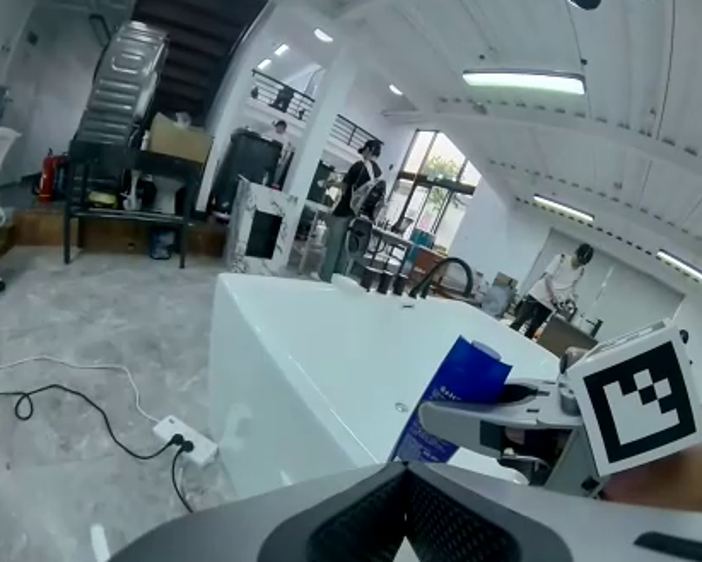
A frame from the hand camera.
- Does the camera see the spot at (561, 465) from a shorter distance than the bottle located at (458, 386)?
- yes
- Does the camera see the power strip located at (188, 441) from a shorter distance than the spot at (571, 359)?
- no
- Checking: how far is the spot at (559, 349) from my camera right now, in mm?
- 1784 millimetres
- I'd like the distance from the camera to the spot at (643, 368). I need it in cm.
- 7.5 centimetres
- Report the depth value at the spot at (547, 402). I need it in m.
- 0.133 metres
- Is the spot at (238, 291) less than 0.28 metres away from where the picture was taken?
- no
